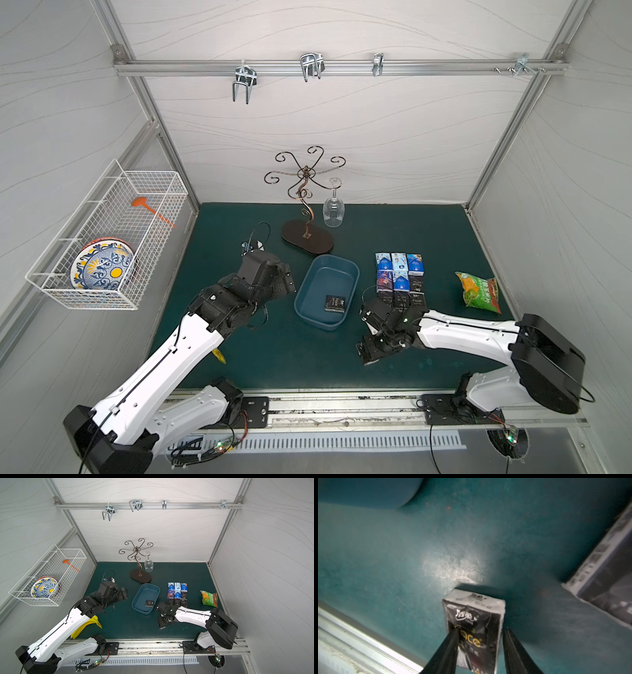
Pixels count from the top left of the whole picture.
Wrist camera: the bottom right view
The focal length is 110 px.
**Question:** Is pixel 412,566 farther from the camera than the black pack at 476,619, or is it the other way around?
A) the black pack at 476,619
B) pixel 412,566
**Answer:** B

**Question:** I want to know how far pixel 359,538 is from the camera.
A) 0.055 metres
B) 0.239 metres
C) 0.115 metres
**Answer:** C

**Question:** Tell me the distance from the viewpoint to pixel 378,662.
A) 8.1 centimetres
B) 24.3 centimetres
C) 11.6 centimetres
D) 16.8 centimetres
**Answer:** D

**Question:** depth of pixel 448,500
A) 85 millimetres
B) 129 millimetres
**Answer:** A

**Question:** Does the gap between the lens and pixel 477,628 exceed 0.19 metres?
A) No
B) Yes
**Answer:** A

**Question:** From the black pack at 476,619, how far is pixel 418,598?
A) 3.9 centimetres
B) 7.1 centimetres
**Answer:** B

